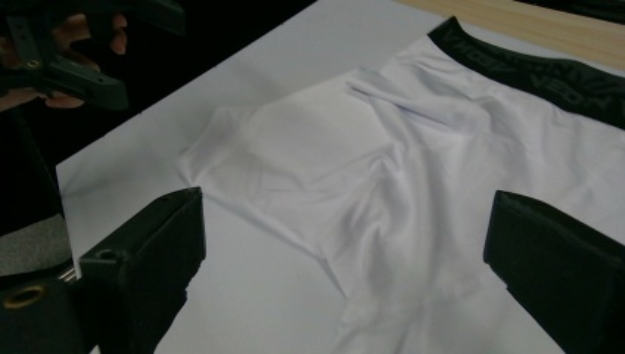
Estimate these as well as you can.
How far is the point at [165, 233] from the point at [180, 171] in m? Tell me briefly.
Roughly 0.309m in a straight line.
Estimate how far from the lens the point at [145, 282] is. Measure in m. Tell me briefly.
Looks like 0.062m.
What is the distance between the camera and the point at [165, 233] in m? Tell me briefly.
Close to 0.070m.
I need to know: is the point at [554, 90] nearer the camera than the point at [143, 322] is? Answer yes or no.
no
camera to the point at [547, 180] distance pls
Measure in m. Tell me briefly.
Looks like 0.240m.
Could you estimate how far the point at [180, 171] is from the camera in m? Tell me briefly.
Roughly 0.357m from the viewpoint.
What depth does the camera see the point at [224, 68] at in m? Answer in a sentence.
It's about 0.459m away.
